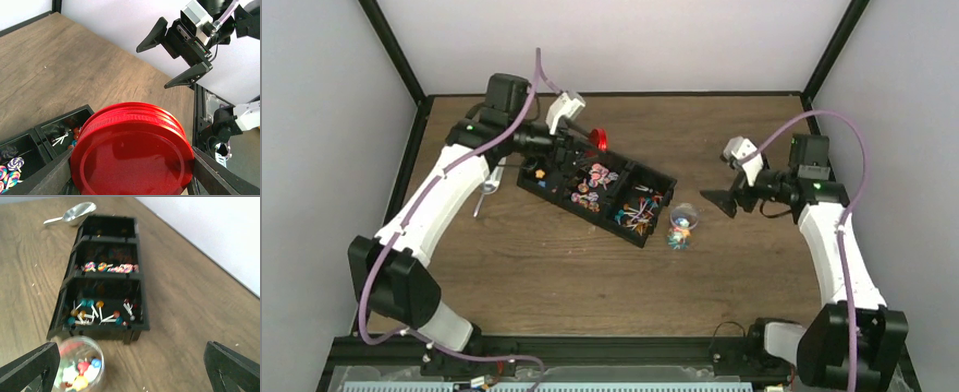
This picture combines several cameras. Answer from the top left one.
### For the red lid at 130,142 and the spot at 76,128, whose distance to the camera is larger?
The spot at 76,128.

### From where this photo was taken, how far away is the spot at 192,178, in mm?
85mm.

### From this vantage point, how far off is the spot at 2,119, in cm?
35.4cm.

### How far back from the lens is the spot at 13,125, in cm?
35.5cm.

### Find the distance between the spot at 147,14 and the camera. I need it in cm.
63.8cm.

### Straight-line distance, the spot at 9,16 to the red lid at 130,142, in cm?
67.9cm.

